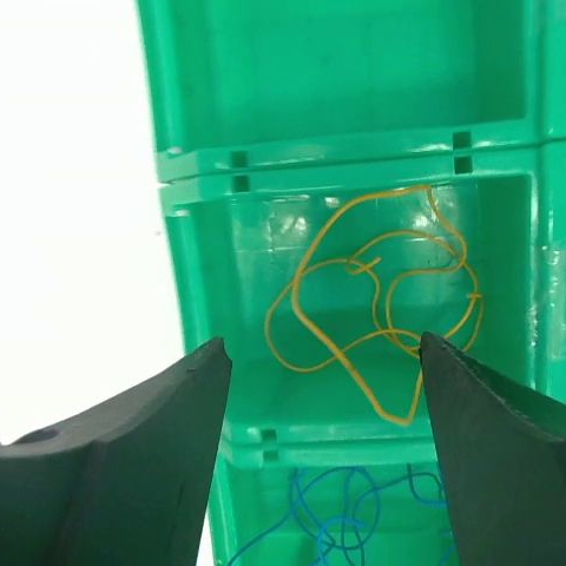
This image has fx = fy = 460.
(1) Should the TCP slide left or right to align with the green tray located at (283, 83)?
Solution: left
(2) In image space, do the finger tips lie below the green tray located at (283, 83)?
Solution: yes
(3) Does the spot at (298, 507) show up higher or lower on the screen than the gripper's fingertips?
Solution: lower
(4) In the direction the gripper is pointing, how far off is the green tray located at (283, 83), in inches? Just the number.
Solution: 6.5
